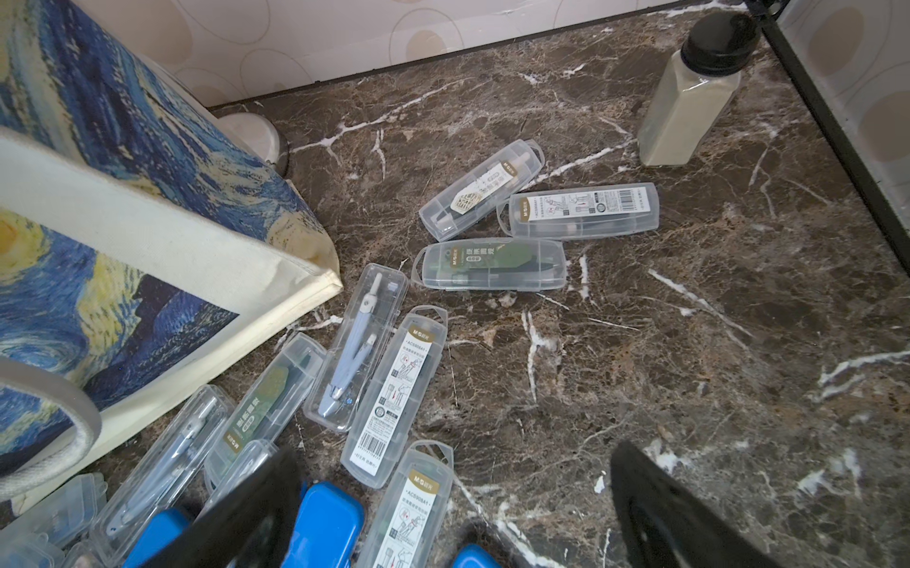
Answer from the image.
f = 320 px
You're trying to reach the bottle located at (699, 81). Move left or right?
right
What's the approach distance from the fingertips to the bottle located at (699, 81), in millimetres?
203 mm
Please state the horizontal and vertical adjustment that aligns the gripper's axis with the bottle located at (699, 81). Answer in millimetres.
right by 175 mm and up by 106 mm
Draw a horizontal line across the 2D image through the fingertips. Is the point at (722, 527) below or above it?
below
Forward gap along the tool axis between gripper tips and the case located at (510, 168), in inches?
10.4 in
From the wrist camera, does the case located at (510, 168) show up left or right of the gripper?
right
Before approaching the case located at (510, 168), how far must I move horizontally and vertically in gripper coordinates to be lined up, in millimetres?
right by 53 mm and up by 41 mm
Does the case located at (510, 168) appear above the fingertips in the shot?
yes
